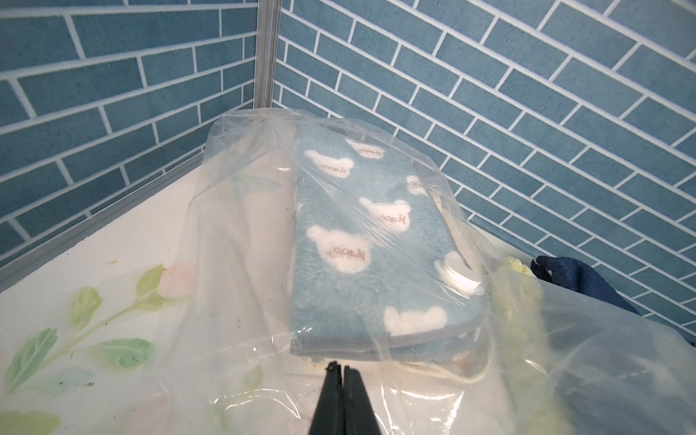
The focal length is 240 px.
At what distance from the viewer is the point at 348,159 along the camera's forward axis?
373 millimetres

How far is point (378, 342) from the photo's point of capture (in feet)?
0.724

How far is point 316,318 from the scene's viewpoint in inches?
8.12

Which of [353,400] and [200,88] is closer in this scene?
[353,400]

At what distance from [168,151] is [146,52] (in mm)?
137

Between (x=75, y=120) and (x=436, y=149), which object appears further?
(x=436, y=149)

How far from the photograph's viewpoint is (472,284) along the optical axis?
0.920 feet

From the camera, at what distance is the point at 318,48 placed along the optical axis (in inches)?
18.72

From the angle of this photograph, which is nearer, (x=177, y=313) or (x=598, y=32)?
(x=177, y=313)

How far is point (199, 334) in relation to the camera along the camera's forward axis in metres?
0.252

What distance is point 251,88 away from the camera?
527 millimetres

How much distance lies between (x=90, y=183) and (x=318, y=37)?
42.9cm

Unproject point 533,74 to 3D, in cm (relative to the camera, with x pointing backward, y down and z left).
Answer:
(-39.1, -23.9, -31.0)

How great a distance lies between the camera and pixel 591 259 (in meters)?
0.526

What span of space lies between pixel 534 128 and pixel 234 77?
557mm

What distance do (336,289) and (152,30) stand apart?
14.57 inches

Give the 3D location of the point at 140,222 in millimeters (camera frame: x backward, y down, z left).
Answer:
(-305, -13, 249)

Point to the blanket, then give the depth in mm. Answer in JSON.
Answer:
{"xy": [361, 241], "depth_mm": 274}
